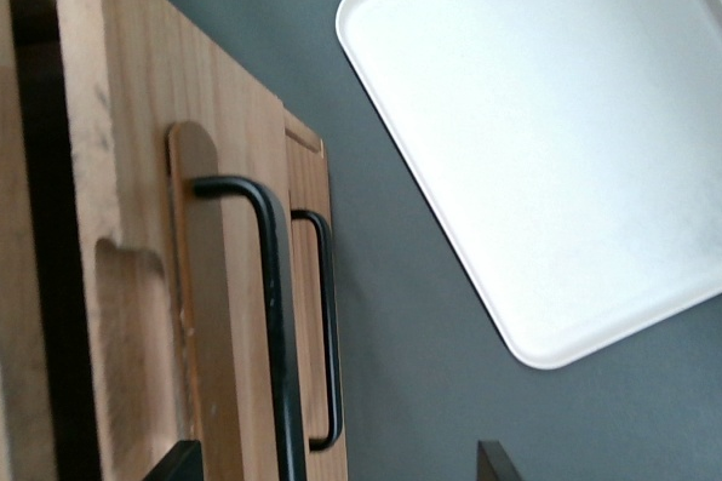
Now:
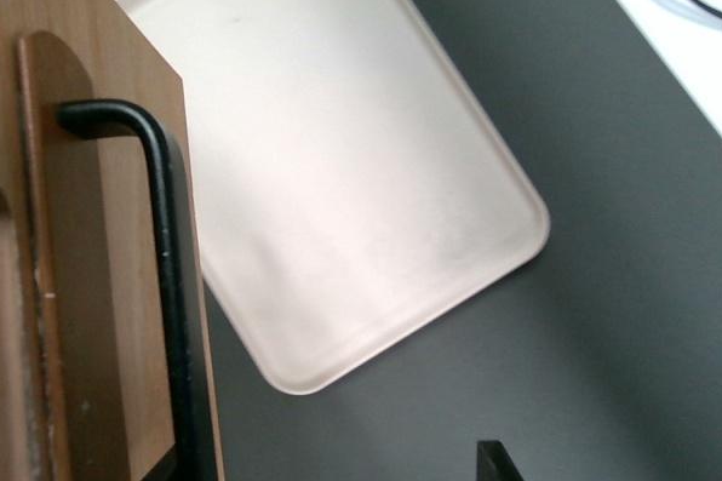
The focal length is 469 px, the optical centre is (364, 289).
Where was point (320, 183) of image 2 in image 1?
[575, 164]
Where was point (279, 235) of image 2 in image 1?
[529, 215]
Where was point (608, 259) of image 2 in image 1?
out of view
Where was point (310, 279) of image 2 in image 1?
[559, 259]
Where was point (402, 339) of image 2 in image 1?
[651, 323]
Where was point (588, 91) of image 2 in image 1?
out of view
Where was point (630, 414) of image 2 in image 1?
out of view
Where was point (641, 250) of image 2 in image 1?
out of view
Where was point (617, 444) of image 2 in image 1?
out of view
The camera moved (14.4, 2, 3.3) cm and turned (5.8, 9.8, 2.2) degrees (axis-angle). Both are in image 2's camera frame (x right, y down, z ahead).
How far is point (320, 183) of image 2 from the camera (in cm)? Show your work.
Same point in image 1: (575, 164)
Lens distortion: small
Corrected for the turn = (575, 164) rotated by (-5.8, -9.8, -2.2) degrees = (478, 213)
Shift in x = 478 - 320 = 158 px
Pixels from centre = 478 - 364 = 114 px
Depth = (focal length × move right - pixels from centre × move ahead) / shift = (469 × 14.4 - 114 × 3.3) / 158 = (6753.6 - 376.2) / 158 = 6377.4 / 158 = 40.4 cm
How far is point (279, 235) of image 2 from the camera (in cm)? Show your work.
Same point in image 1: (529, 215)
Lens distortion: small
Corrected for the turn = (529, 215) rotated by (-5.8, -9.8, -2.2) degrees = (440, 261)
Shift in x = 440 - 279 = 161 px
Pixels from centre = 440 - 364 = 76 px
Depth = (focal length × move right - pixels from centre × move ahead) / shift = (469 × 14.4 - 76 × 3.3) / 161 = (6753.6 - 250.8) / 161 = 6502.8 / 161 = 40.4 cm
